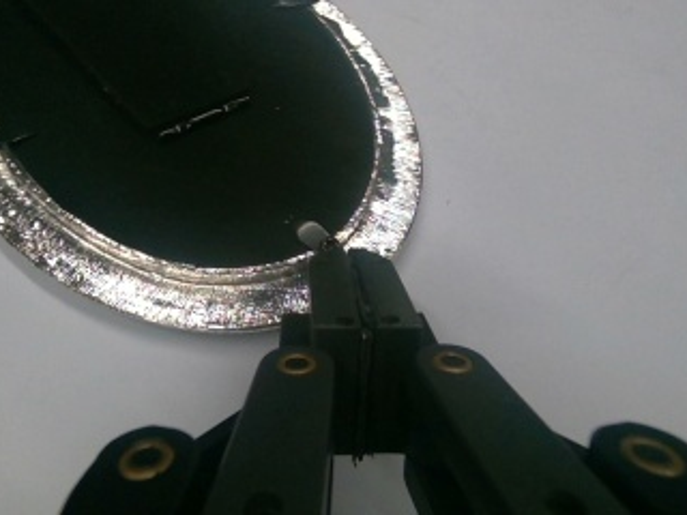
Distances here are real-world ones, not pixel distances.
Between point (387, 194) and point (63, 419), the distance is 92 mm.
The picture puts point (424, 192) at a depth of 138 mm.
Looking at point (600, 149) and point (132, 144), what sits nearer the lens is point (132, 144).
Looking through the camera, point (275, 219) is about 102 mm away.
